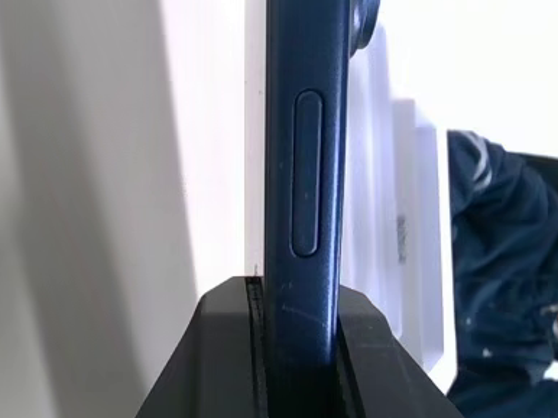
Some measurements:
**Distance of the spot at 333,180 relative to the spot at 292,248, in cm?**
About 1.0 cm apart.

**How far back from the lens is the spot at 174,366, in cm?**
That's 6.9 cm.

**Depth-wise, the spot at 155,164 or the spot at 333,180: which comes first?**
The spot at 333,180 is the nearer one.

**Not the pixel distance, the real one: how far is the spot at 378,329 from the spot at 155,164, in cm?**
About 8.7 cm, straight-line.

